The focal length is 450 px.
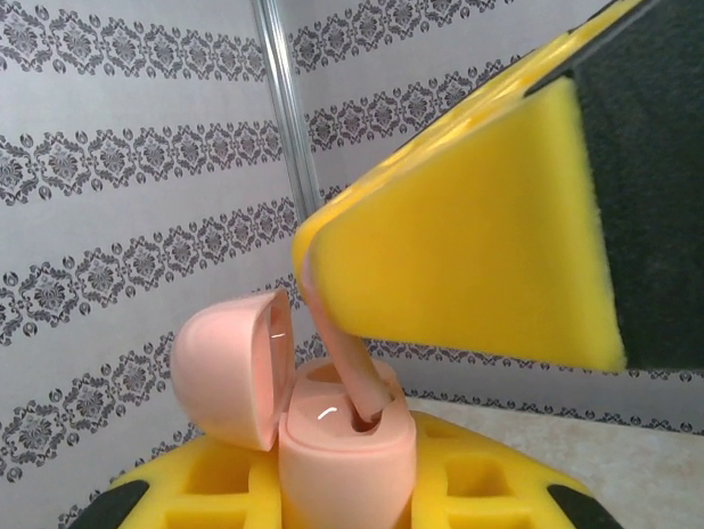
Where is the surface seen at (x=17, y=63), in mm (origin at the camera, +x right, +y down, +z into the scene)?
(-352, -212, 464)

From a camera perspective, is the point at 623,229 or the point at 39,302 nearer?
the point at 623,229

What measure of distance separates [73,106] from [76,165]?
6.8cm

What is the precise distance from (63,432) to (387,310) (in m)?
0.561

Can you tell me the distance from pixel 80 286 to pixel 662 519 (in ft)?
2.220

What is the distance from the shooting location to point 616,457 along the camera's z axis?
1.806 ft

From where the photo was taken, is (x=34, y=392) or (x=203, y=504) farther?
(x=34, y=392)

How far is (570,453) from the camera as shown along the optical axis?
1.883 feet

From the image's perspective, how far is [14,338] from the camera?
1.471ft

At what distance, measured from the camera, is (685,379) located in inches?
24.16

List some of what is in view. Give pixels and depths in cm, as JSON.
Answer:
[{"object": "tiny pink stemmed earbud", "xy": [351, 371], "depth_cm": 7.0}, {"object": "open pink plastic charging case", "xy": [328, 439], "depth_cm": 5.9}]

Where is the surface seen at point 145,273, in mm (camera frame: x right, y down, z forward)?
(-268, 11, 574)

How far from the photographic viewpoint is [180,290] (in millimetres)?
619

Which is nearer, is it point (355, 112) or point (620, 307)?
point (620, 307)

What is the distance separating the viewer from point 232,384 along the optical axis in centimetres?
6.0

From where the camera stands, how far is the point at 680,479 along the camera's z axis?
0.503 meters

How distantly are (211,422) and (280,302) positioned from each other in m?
0.031

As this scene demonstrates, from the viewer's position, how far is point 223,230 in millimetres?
690
